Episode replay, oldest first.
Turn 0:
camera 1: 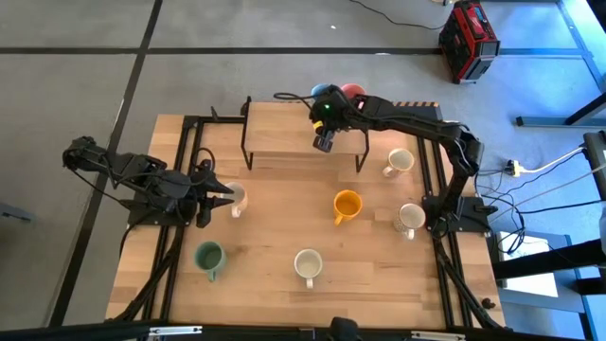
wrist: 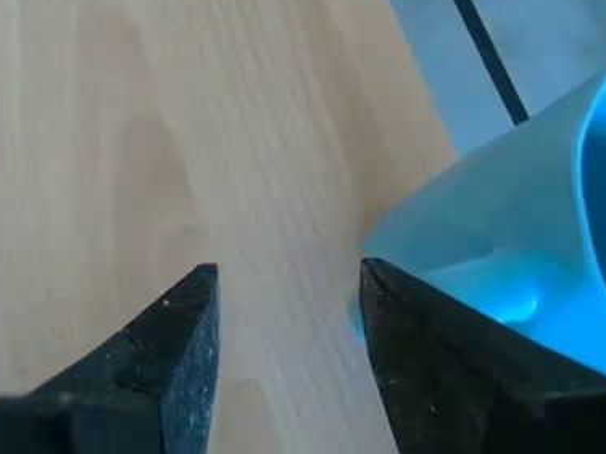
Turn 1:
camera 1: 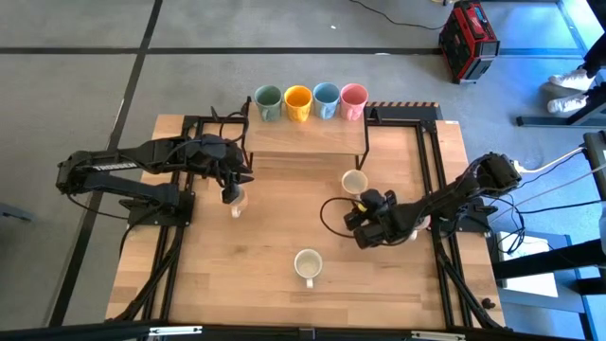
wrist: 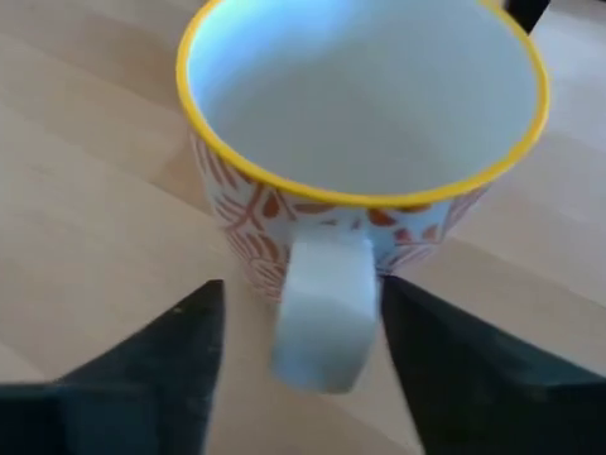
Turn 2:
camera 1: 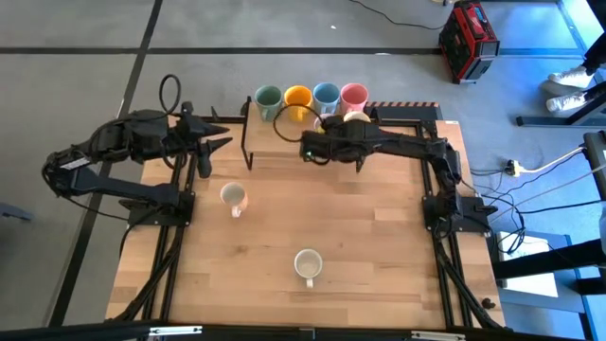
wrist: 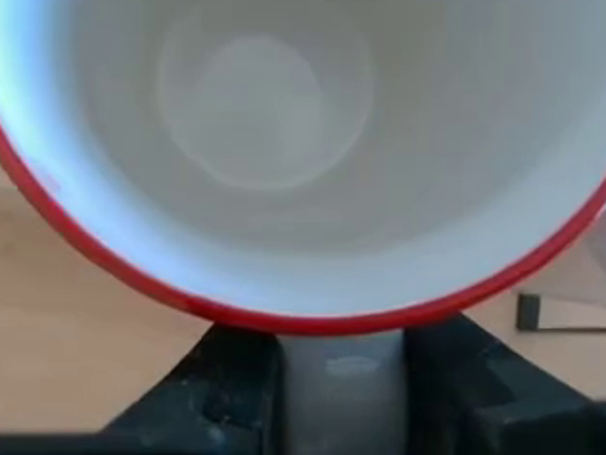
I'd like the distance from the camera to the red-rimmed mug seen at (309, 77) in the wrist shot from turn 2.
13.4 cm from the camera.
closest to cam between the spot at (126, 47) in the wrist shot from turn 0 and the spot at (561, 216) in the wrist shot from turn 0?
The closer one is the spot at (561, 216) in the wrist shot from turn 0.
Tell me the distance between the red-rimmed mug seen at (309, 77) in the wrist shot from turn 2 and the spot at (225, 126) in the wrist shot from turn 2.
roughly 2.1 cm
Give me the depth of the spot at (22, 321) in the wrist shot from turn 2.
Somewhere near 33.1 cm.
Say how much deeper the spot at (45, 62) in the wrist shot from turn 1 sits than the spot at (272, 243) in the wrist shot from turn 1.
About 13.7 cm further away.
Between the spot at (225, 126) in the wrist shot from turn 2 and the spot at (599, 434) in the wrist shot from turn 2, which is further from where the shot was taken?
It would be the spot at (225, 126) in the wrist shot from turn 2.
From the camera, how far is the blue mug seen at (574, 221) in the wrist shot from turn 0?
It's about 10.7 cm away.
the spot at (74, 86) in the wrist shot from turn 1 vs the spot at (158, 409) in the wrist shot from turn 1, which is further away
My answer is the spot at (74, 86) in the wrist shot from turn 1.
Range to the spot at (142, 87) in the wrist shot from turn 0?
The spot at (142, 87) in the wrist shot from turn 0 sits about 17.5 cm away.
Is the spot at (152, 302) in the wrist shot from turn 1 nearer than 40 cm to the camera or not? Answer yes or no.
Yes.
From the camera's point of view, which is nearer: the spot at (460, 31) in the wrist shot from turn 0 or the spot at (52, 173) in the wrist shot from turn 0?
The spot at (52, 173) in the wrist shot from turn 0 is closest.
